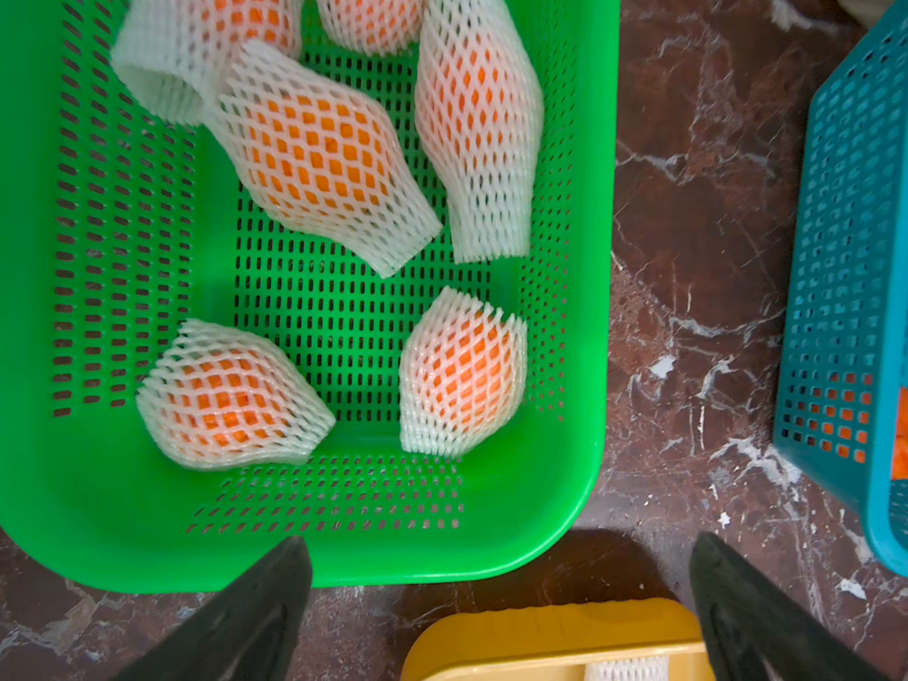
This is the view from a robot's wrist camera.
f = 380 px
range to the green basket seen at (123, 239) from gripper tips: 238 mm.
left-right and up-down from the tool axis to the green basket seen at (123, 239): Left by 192 mm, up by 42 mm.
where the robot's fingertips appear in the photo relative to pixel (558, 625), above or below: Above.
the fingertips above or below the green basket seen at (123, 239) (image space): Below.
